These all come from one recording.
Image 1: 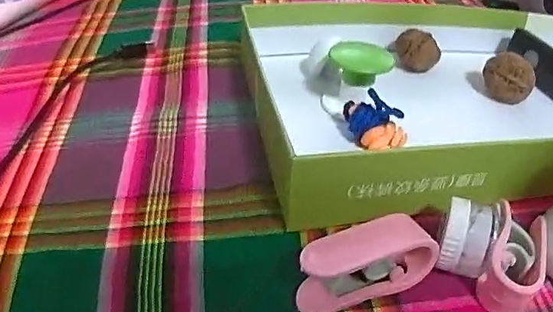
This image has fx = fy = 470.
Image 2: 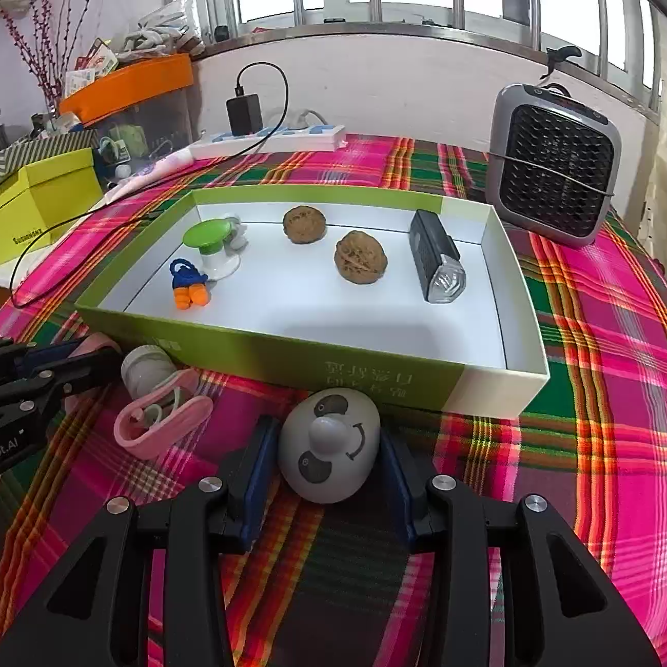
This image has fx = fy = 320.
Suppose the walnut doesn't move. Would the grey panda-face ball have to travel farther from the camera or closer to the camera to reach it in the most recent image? Farther
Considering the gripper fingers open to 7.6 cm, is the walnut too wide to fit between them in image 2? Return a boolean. False
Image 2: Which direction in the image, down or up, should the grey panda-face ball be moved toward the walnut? Up
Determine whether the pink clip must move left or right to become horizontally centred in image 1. Left
